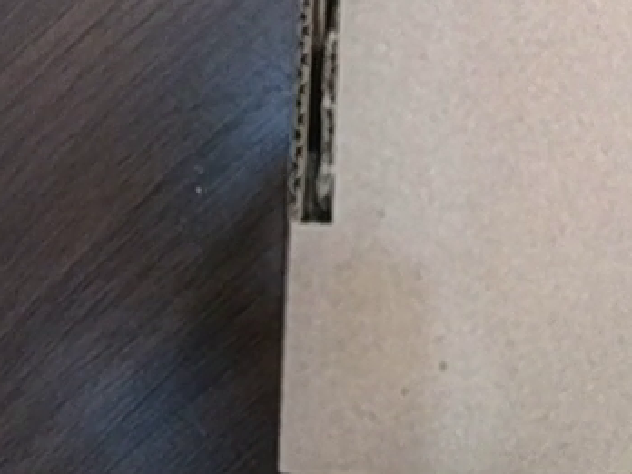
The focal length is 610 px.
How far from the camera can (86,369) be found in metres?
0.120

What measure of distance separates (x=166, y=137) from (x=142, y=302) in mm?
35

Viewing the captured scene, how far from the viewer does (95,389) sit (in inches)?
4.73

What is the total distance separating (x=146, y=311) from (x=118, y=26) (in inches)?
2.49

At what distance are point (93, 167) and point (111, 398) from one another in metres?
0.049

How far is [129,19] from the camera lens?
126 mm

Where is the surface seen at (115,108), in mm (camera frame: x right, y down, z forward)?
(-43, -28, 125)

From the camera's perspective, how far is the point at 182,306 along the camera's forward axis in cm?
12.2

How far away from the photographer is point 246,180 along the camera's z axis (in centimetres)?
12.3

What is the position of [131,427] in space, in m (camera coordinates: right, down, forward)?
(-0.039, 0.040, 0.120)

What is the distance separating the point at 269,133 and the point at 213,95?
0.015 metres

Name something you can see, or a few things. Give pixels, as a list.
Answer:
- flat panel (580, 153)

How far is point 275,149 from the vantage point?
0.124m

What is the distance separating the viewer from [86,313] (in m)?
0.121

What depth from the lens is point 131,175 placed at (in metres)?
0.123
